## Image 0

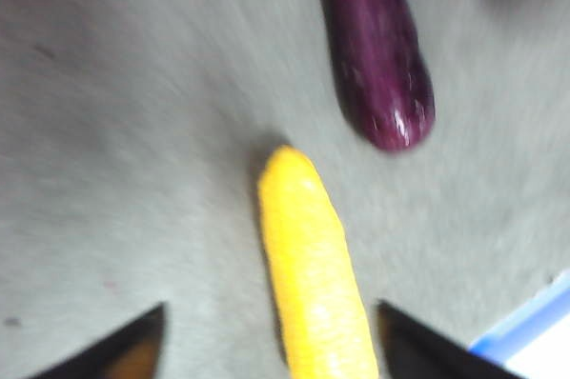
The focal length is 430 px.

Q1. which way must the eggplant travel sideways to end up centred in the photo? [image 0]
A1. Left.

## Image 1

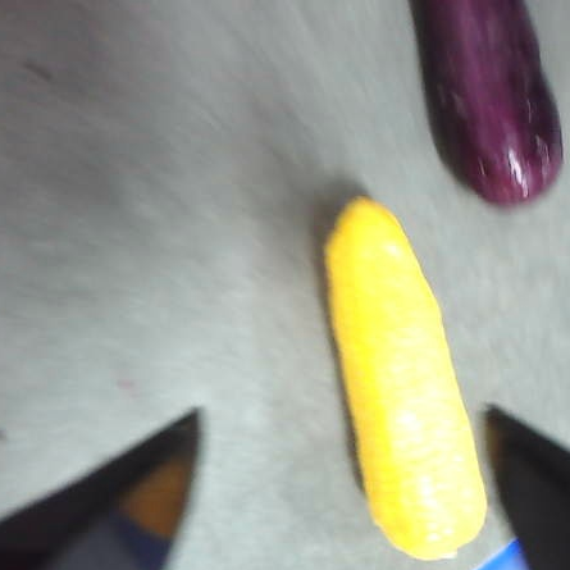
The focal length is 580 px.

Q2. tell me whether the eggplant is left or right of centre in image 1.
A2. Right.

